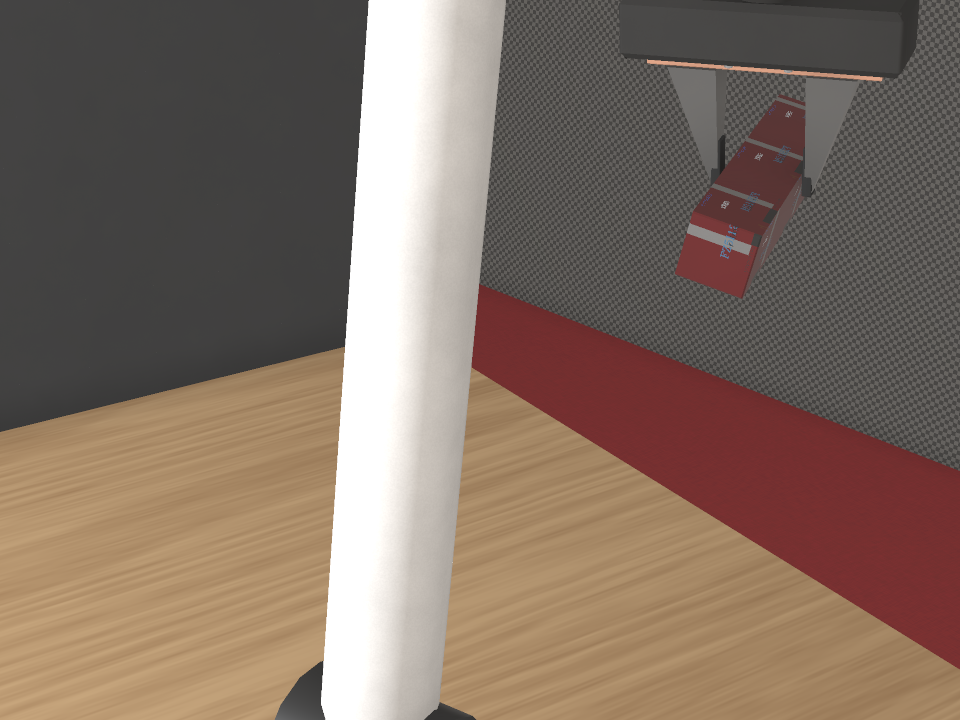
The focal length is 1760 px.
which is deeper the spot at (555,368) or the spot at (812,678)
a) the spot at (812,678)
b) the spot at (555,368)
b)

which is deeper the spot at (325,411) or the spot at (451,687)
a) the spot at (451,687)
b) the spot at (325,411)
b)

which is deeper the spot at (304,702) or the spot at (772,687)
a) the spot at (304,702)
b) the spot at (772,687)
b)

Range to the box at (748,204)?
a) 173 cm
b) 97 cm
b)

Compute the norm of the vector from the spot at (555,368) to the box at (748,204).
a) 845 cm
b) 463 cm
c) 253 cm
c)

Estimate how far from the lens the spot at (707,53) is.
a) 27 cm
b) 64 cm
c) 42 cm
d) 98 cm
d)

